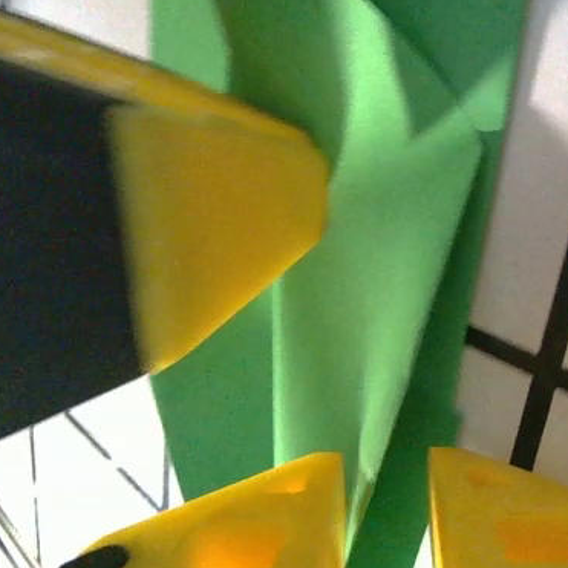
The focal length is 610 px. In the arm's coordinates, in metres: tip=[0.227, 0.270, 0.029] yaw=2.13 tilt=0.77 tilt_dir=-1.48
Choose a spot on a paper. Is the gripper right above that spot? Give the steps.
Paper: at (357, 284)
Where the gripper would land: (443, 445)
Error right in the image ≈ -0.016 m
Error up in the image ≈ 0.028 m
Image right, in the arm's axes = (cos(yaw), sin(yaw)) = (cos(2.13), sin(2.13)) = (-0.531, 0.848)
Image up, in the arm's axes = (-sin(yaw), cos(yaw)) = (-0.848, -0.531)
Move = error right × image right + error up × image up = -0.016 × (-0.531, 0.848) + 0.028 × (-0.848, -0.531) = (-0.015, -0.028) m
Goal = tip + move = (0.227, 0.270) + (-0.015, -0.028) = (0.212, 0.242) m
Length of the move = √((-0.015)² + (-0.028)²) = 0.032 m
Lined up (within 0.02 m)? 0.032 ≥ 0.02, so no
